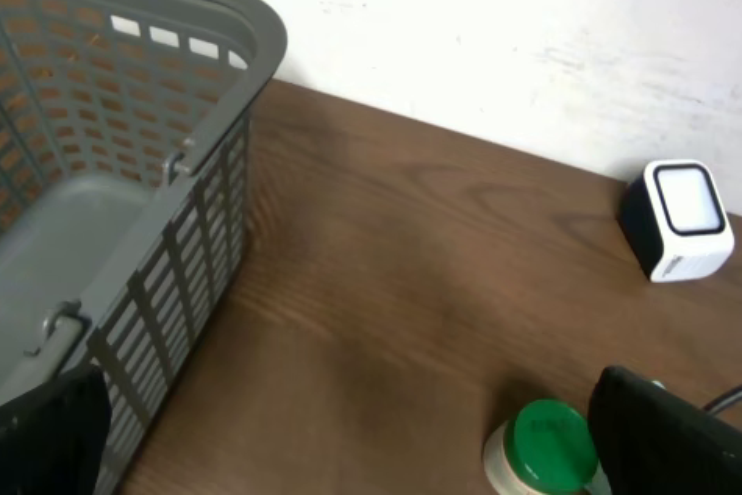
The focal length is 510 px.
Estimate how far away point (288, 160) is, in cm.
64.6
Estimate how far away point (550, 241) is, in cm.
60.3
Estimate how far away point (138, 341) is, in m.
0.309
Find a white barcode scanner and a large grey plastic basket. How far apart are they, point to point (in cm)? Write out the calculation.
White barcode scanner: at (674, 216), depth ≈ 55.1 cm
Large grey plastic basket: at (58, 71), depth ≈ 45.0 cm
Offset in the image plane ≈ 62.9 cm
Depth offset = 55.1 − 45.0 = 10.1 cm
Total distance = √(offset in the image plane² + depth offset²) = √(62.9² + 10.1²) = 63.7 cm
